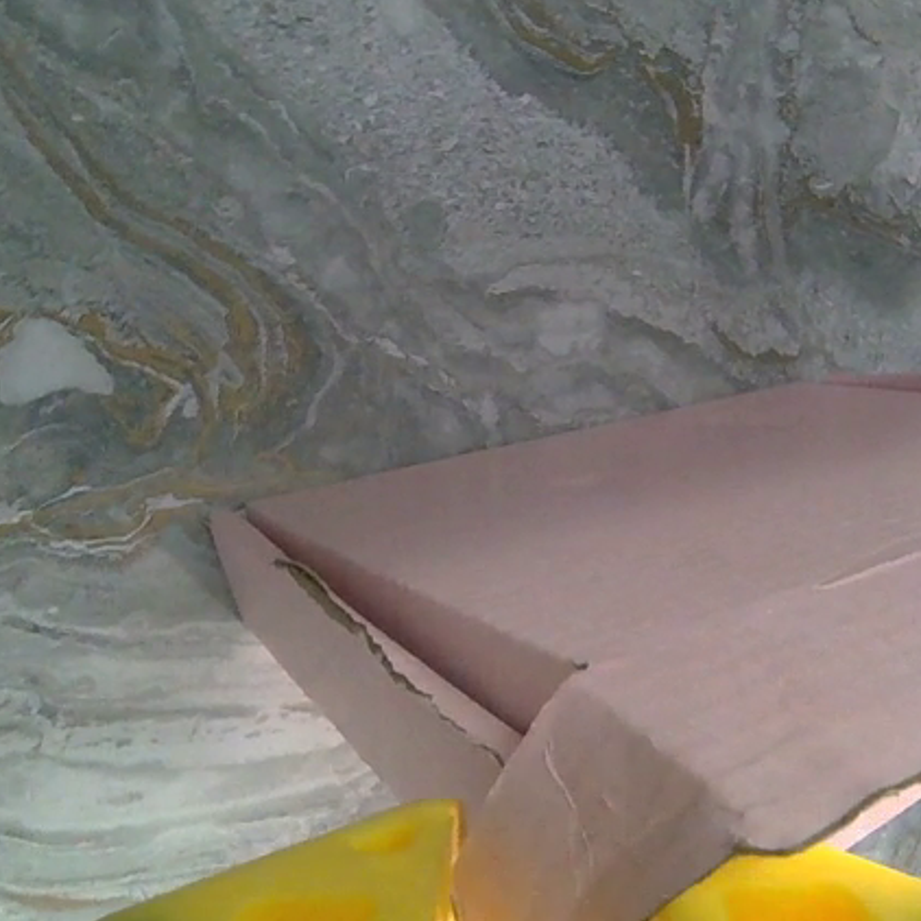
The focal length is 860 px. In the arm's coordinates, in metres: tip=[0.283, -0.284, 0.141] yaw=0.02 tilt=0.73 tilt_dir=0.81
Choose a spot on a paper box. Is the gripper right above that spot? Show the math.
Paper box: pixel (686, 638)
Spot straight below the gripper: (396, 767)
Error right in the image ~ 0.013 m
Error up in the image ~ 0.022 m
Image right, in the arm's axes = (cos(yaw), sin(yaw)) = (cos(0.02), sin(0.02)) = (1.000, 0.020)
Image up, in the arm's axes = (-sin(yaw), cos(yaw)) = (-0.020, 1.000)
Move = error right * image right + error up * image up = 0.013 * (1.000, 0.020) + 0.022 * (-0.020, 1.000) = (0.013, 0.022) m
Goal = tip + move = (0.283, -0.284) + (0.013, 0.022) = (0.296, -0.262) m
Distance to move = sqrt(0.013**2 + 0.022**2) = 0.026 m
Lined up (within 0.02 m)? 0.026 >= 0.02, so no
